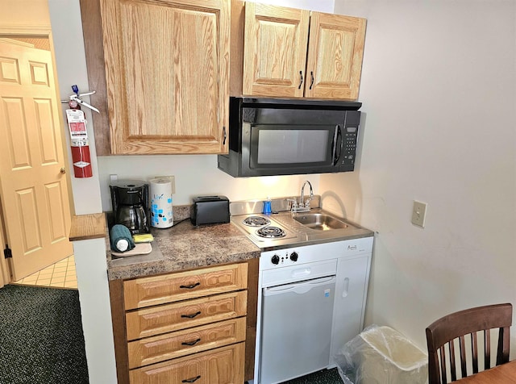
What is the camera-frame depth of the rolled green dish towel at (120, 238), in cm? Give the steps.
Opposite edges: (121, 224), (121, 253)
Real span parallel to the image plane: about 13.3 cm
Span in the image = 253 - 224 = 29 px
Focal length: about 330 px
Depth = focal length * real span / span in the image = 330 * 13.3 / 29 = 151.3 cm
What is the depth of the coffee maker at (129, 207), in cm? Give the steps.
Opposite edges: (133, 179), (133, 234)
Real span parallel to the image plane: about 29.2 cm
Span in the image = 234 - 179 = 55 px
Depth = focal length * real span / span in the image = 330 * 29.2 / 55 = 175.2 cm
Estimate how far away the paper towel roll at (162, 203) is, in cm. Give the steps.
Opposite edges: (160, 177), (162, 228)
Real span parallel to the image plane: about 29.2 cm
Span in the image = sqrt((162 - 160)^2 + (228 - 177)^2) = 51 px
Depth = focal length * real span / span in the image = 330 * 29.2 / 51 = 188.9 cm
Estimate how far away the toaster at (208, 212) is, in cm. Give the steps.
Opposite edges: (190, 211), (230, 211)
Real span parallel to the image plane: about 23.9 cm
Span in the image = 230 - 190 = 40 px
Depth = focal length * real span / span in the image = 330 * 23.9 / 40 = 197.2 cm
